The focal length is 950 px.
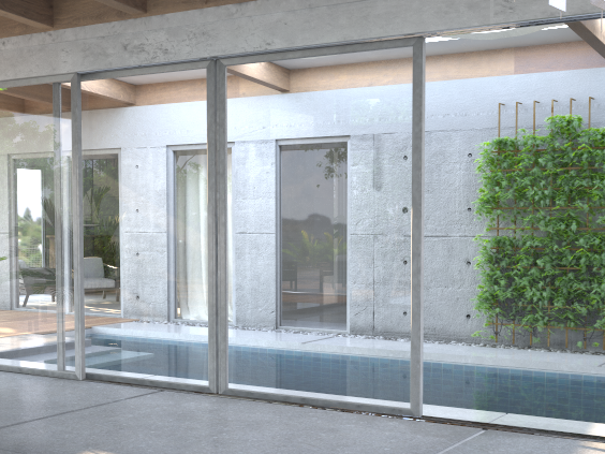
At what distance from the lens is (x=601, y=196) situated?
398 inches

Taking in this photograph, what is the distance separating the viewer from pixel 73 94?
8521mm

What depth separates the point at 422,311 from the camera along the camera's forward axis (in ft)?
22.5

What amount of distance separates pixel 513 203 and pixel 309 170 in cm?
413

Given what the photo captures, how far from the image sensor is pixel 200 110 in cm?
789

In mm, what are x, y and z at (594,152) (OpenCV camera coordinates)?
(3066, -773, 10021)

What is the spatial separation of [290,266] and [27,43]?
11.0 feet

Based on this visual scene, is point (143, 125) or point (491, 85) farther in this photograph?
point (491, 85)

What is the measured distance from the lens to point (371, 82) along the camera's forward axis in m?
7.05

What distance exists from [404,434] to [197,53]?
3.47m

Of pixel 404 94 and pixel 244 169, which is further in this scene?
pixel 244 169

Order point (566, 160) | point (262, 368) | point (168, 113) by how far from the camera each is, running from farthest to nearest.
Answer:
point (566, 160), point (168, 113), point (262, 368)

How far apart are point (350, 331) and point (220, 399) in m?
1.25

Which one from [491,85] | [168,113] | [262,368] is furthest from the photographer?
[491,85]

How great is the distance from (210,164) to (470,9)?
98.2 inches

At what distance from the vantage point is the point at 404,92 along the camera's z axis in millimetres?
6907

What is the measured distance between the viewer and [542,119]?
10.6 meters

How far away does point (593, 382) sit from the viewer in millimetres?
8729

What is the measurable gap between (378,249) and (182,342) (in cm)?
203

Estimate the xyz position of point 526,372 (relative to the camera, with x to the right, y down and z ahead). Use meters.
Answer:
(2.21, 1.44, 9.30)

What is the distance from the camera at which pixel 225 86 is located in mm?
7753

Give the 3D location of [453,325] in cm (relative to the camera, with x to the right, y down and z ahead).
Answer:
(177, 116, 1114)

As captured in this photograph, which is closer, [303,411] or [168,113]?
[303,411]
